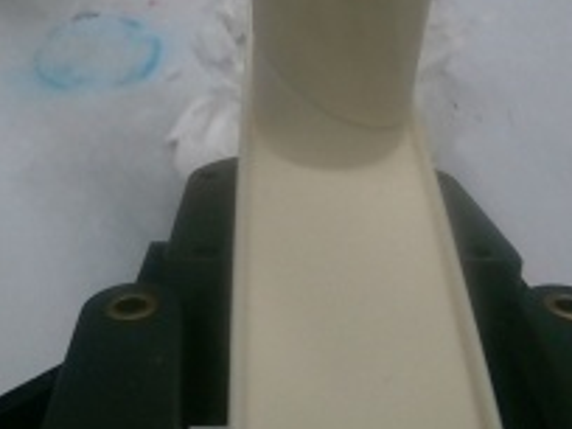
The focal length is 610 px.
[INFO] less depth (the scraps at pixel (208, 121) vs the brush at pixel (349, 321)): the brush
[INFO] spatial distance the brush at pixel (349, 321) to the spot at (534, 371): 21 millimetres
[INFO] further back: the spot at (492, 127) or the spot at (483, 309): the spot at (492, 127)
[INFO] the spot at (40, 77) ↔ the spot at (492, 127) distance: 168 millimetres
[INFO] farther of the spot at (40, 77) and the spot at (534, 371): the spot at (40, 77)
